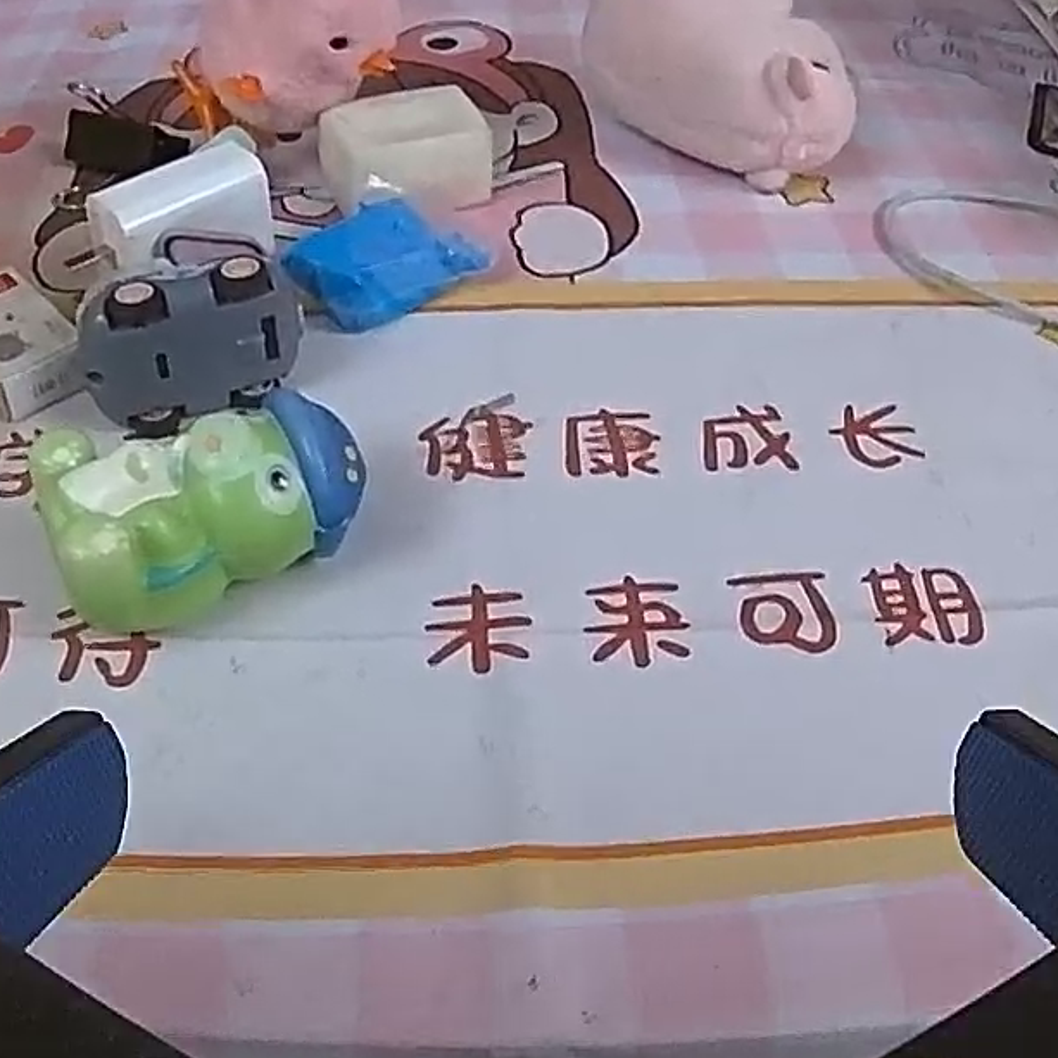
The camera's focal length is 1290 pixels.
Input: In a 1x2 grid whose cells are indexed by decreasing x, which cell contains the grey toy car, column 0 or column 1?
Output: Column 1
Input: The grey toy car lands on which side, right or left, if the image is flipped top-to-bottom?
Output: Left
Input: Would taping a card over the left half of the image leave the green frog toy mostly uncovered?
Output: No
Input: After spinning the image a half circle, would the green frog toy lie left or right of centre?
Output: Right
